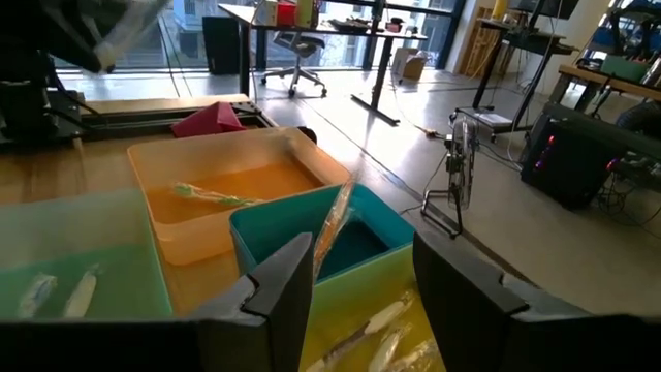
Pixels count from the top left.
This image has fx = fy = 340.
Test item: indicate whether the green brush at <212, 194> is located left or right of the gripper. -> The answer is left.
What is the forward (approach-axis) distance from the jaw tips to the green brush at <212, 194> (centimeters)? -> 33.5 cm more.
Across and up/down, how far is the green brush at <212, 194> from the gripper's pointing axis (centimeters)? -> Go 18.5 cm to the left and 12.0 cm down.
